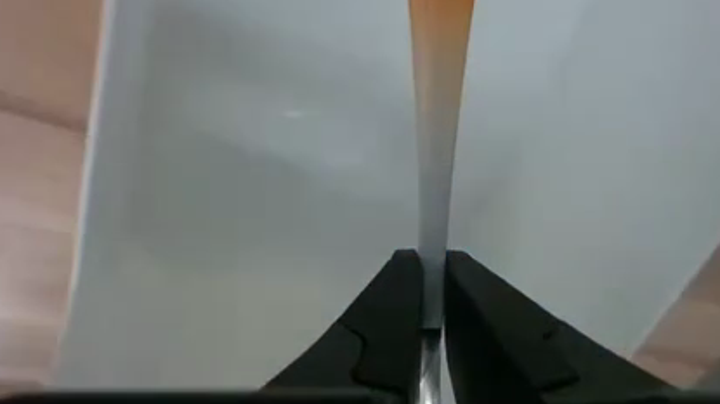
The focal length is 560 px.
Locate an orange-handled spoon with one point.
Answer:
(439, 14)

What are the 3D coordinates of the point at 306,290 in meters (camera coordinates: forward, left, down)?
(0.221, 0.021, 0.034)

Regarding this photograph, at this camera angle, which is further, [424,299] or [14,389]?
[14,389]

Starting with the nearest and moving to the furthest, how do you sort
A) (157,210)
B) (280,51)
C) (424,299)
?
1. (424,299)
2. (280,51)
3. (157,210)

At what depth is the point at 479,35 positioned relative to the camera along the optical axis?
0.17 m

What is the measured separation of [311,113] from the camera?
17.6cm

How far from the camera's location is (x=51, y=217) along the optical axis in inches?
7.25

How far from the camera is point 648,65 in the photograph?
0.16 metres

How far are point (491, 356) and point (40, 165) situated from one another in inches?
6.08

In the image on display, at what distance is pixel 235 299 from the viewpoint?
0.22m

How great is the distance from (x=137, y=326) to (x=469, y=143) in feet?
0.47

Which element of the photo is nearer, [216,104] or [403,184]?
[216,104]

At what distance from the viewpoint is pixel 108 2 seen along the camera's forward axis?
14.7 centimetres

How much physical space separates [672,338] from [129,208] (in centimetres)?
27.7

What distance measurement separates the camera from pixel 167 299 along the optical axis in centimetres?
21.4

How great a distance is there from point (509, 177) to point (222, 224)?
10.2 centimetres

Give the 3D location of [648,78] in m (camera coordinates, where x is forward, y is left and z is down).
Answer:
(0.161, -0.085, -0.036)

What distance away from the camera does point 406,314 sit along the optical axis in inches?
3.01
